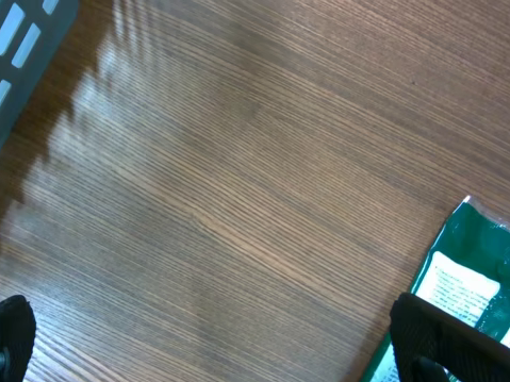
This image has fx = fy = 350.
the green package at (502, 287) offset from gripper (L/R) - Right 21.2 centimetres
gripper advance to level with the green package at (502, 287) - 12.5 centimetres
